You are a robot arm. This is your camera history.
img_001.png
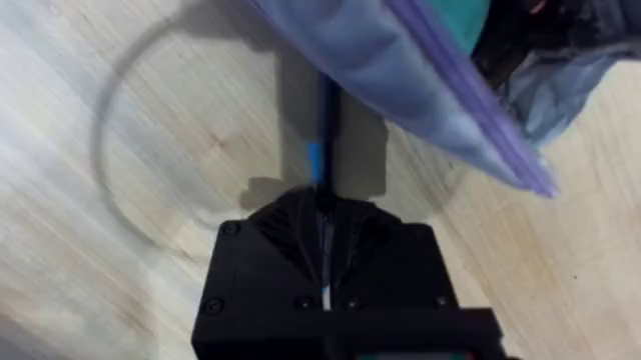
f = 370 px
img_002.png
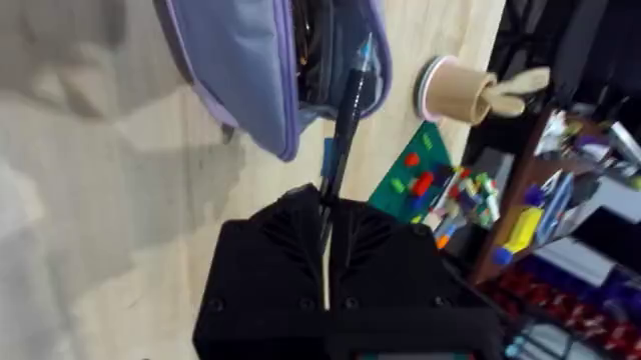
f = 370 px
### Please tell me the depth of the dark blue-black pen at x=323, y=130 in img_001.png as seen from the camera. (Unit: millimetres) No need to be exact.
About 191 millimetres

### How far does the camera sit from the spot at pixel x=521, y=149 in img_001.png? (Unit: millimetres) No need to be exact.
About 103 millimetres

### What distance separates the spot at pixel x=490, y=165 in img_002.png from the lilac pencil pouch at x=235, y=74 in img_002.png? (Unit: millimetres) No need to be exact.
About 2906 millimetres

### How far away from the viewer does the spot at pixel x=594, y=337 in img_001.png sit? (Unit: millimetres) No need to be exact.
About 277 millimetres

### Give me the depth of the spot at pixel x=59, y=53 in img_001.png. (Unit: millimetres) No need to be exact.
About 168 millimetres

